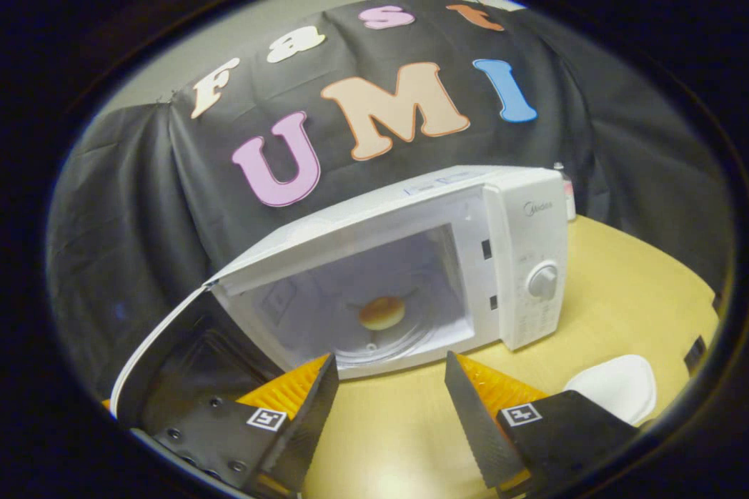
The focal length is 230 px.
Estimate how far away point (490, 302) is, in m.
0.242
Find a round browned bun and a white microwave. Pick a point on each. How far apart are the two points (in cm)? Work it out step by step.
Round browned bun: pixel (383, 312), depth ≈ 38.6 cm
White microwave: pixel (414, 274), depth ≈ 47.2 cm
Offset in the image plane ≈ 9.6 cm
Depth offset = 47.2 - 38.6 = 8.6 cm
Total distance = sqrt(offset in the image plane^2 + depth offset^2) = sqrt(9.6^2 + 8.6^2) = 12.9 cm
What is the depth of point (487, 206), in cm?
18.3
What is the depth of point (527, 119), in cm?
45.8
